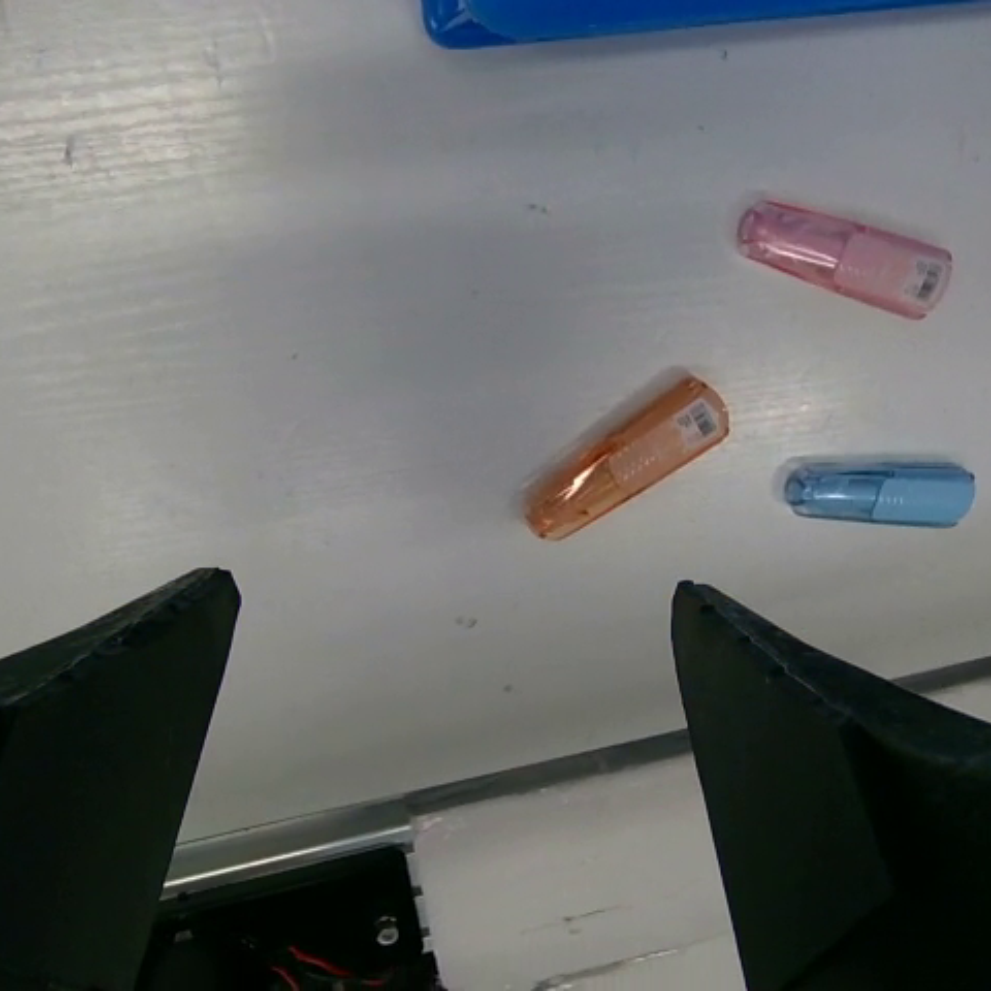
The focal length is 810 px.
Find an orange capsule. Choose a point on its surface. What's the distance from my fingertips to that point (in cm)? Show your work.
Where the fingertips would meet: pixel (447, 593), depth ≈ 14.9 cm
Orange capsule: pixel (626, 457), depth ≈ 30.1 cm
Forward = object depth - fingertip depth = 30.1 - 14.9 = 15.2 cm
Right of the fingertips ≈ 6.0 cm
Down from the fingertips ≈ -3.4 cm
Total distance = √(forward² + right² + down²) = √(15.2² + 6.0² + (-3.4)²) = 16.7 cm
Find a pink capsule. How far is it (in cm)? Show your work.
Location: (847, 257)
Edges: (831, 289), (853, 222)
Size in pixels = √((853 - 831)² + (289 - 222)²) = 71 px
Real size ≈ 2.4 cm
Distance = focal length · real size / size in pixels = 810 · 2.4 / 71 = 27.4 cm
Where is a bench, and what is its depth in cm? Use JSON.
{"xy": [236, 271], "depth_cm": 25.7}
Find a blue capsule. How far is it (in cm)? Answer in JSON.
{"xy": [878, 494], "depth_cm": 33.4}
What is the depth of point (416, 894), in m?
0.382
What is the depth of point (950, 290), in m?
0.313
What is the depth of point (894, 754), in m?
0.070
